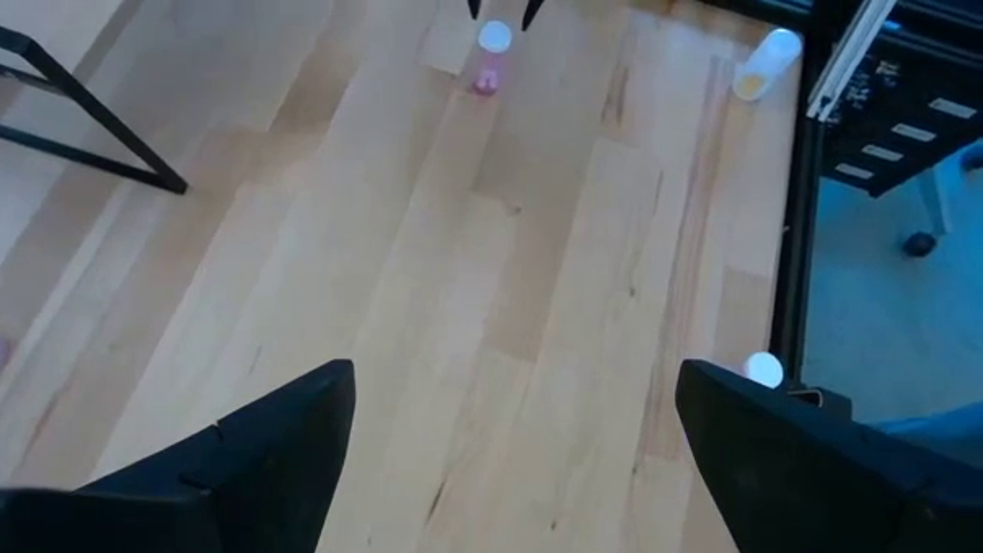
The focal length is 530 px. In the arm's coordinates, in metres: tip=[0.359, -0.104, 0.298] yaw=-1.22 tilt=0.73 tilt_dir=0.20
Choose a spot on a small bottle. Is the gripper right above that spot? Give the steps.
Small bottle: pixel (496, 33)
Going straight down, the gripper lands at: (427, 472)
Gap right in the picture ≈ 0.044 m
Gap up in the picture ≈ 0.348 m
Picture right, in the arm's axes = (cos(yaw), sin(yaw)) = (cos(-1.22), sin(-1.22)) = (0.344, -0.939)
Picture up, in the arm's axes = (-sin(yaw), cos(yaw)) = (0.939, 0.344)
Move = gap right × picture right + gap up × picture up = 0.044 × (0.344, -0.939) + 0.348 × (0.939, 0.344) = (0.342, 0.078) m
Target = tip + move = (0.359, -0.104) + (0.342, 0.078) = (0.701, -0.026) m
Distance to move = √(0.342² + 0.078²) = 0.351 m
Lined up (within 0.02 m)? 0.351 ≥ 0.02, so no
